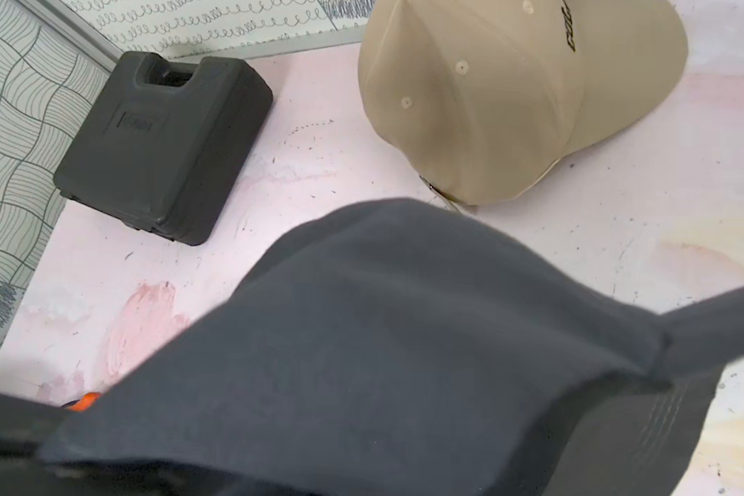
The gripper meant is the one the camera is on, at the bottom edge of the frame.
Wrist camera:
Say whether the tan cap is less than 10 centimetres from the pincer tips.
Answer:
no
